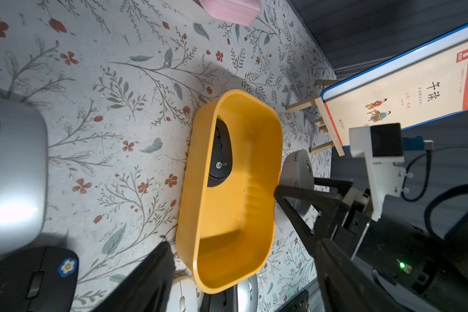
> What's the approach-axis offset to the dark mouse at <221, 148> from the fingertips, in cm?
Around 18.0 cm to go.
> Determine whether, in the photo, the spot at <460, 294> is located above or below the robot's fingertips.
The spot at <460, 294> appears below the robot's fingertips in the photo.
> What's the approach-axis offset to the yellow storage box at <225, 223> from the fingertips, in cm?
Around 16.8 cm to go.
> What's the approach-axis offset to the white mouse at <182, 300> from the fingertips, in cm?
Around 6.8 cm to go.
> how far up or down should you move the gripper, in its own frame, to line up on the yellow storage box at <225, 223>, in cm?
The gripper should go 17.2 cm down.
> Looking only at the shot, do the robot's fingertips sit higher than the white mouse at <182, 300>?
Yes.
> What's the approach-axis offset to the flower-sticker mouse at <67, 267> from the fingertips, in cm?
Around 3.8 cm to go.
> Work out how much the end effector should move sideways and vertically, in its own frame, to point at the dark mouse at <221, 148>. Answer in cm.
Go 3.0 cm left and 4.4 cm down.
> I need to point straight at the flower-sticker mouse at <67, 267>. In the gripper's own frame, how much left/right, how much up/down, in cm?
It's 15.2 cm left and 7.7 cm down.
